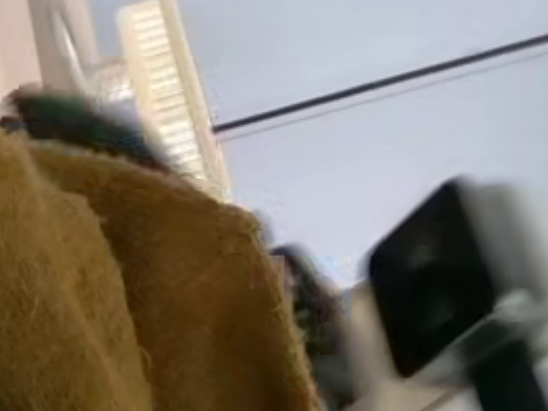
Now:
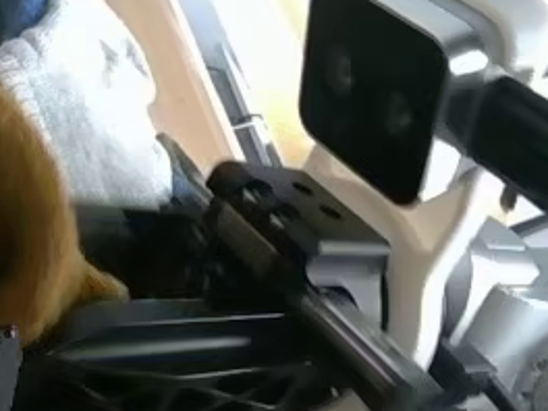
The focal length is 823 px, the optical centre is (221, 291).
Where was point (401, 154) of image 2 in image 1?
moved
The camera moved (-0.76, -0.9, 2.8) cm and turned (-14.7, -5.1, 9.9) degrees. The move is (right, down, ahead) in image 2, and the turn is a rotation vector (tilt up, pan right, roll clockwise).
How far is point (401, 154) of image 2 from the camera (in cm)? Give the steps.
Match in image 1: it moved, so can't triangulate
Estimated depth ≈ 16.8 cm
